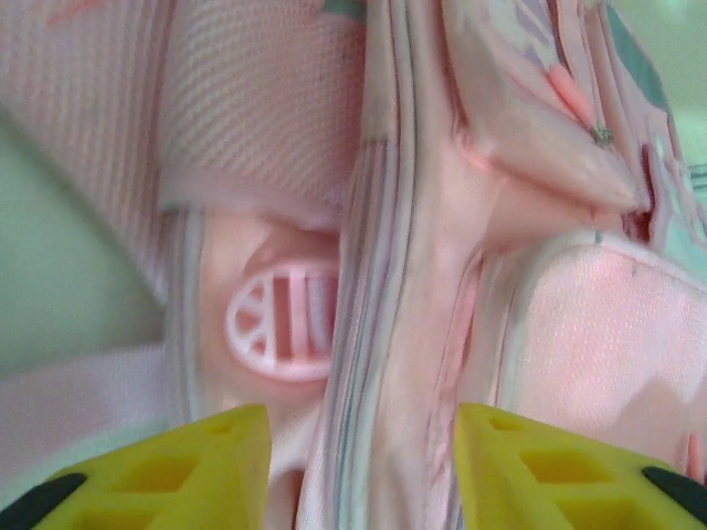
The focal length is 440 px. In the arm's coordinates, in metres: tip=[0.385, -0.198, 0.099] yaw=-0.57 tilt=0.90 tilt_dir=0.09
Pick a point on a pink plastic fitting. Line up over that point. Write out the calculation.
Pink plastic fitting: pixel (282, 320)
Spot straight below the gripper: (251, 392)
Gap right in the picture ~ 0.005 m
Gap up in the picture ~ 0.021 m
Picture right, in the arm's axes = (cos(yaw), sin(yaw)) = (cos(-0.57), sin(-0.57)) = (0.842, -0.540)
Picture up, in the arm's axes = (-sin(yaw), cos(yaw)) = (0.540, 0.842)
Move = gap right * picture right + gap up * picture up = 0.005 * (0.842, -0.540) + 0.021 * (0.540, 0.842) = (0.016, 0.015) m
New position = tip + move = (0.385, -0.198) + (0.016, 0.015) = (0.401, -0.183) m
Distance to move = sqrt(0.016**2 + 0.015**2) = 0.022 m
Lined up to begin with (within 0.02 m)? 0.022 >= 0.02, so no
